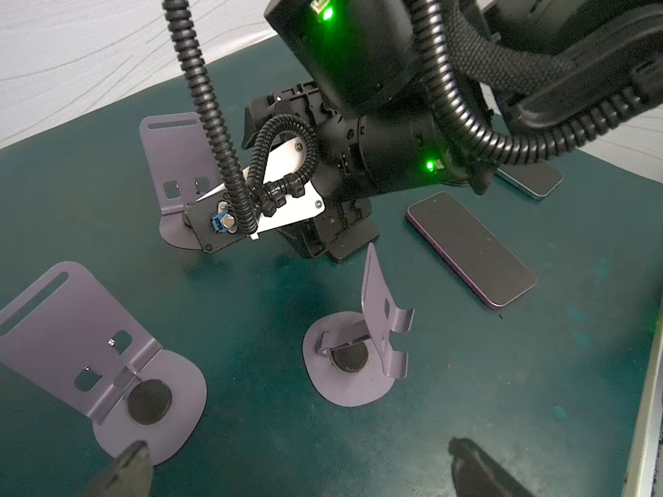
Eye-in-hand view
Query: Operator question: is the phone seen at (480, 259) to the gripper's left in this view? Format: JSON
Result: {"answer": false}
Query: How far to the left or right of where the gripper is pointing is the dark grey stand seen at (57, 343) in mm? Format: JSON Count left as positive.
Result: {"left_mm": 135}
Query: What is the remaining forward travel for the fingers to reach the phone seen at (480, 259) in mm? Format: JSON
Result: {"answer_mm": 265}
